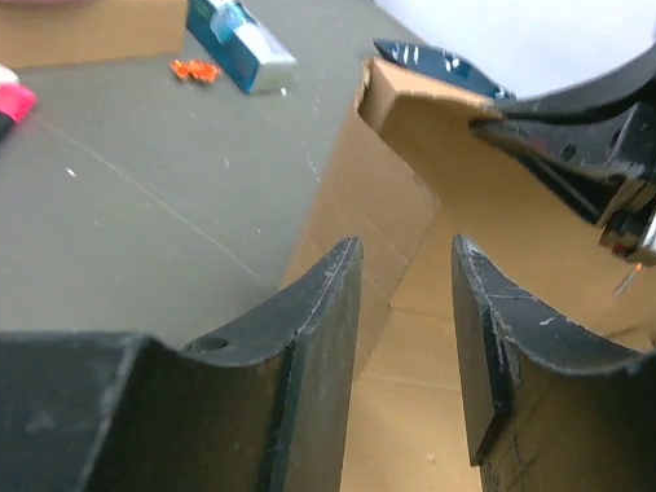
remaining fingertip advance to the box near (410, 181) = 5.6 cm
